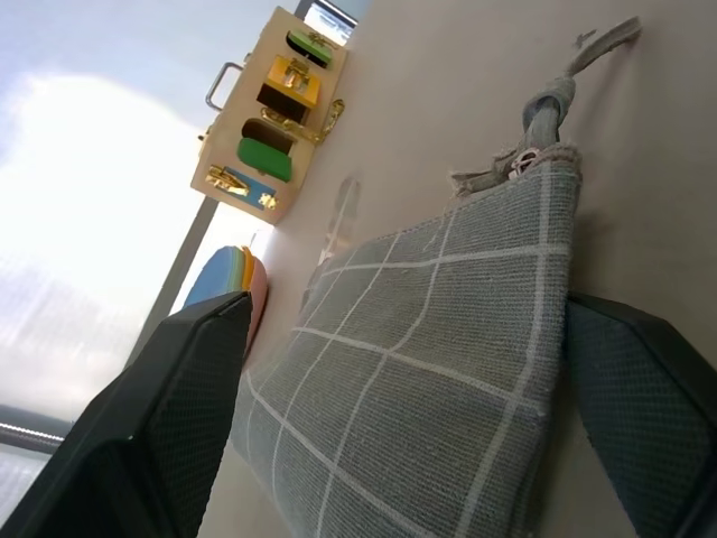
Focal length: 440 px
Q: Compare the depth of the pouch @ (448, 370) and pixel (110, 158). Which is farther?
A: pixel (110, 158)
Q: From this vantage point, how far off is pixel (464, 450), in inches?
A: approx. 3.8 inches
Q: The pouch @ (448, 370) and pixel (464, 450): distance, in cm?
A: approx. 2.0 centimeters
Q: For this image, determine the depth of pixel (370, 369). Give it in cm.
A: approx. 13.6 centimeters
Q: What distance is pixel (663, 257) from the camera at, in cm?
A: approx. 9.8 centimeters
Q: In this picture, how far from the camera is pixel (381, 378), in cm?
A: approx. 12.9 centimeters
